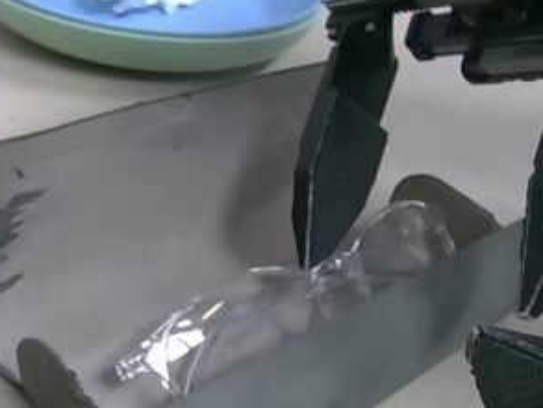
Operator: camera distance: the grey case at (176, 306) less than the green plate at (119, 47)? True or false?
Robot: True.
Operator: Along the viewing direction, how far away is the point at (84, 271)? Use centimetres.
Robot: Along the camera's viewing axis, the point at (84, 271) is 19.4 cm out.
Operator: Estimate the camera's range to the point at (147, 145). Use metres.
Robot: In this image, the depth of the point at (147, 145) is roughly 0.201 m.
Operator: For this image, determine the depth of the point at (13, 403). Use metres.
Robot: The point at (13, 403) appears at a camera distance of 0.164 m.
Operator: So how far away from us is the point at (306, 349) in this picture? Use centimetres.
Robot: Seen from the camera, the point at (306, 349) lies at a depth of 16.7 cm.
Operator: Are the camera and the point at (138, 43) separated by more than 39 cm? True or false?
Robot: False.
